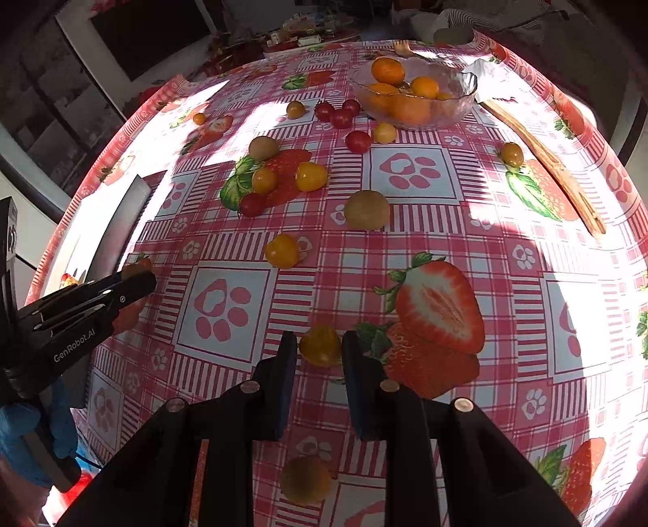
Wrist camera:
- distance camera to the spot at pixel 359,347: 9.9 cm
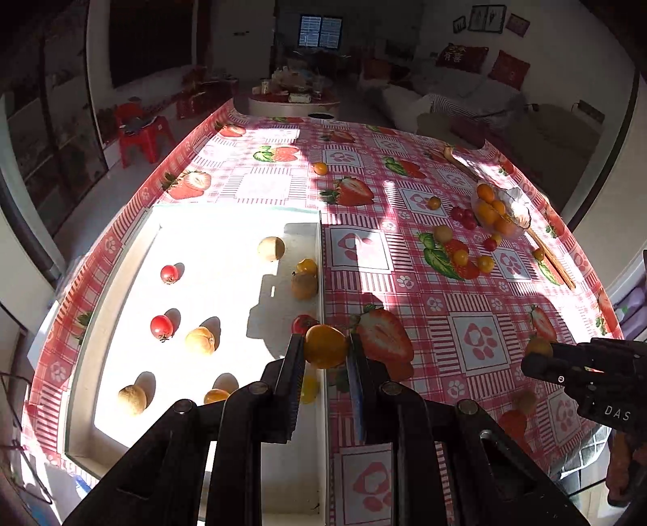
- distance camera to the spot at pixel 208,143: 40.7 cm
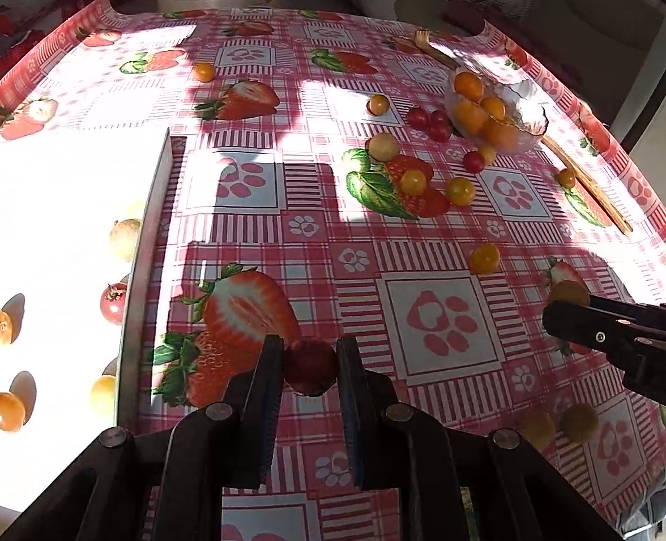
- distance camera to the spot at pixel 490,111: 34.3 cm
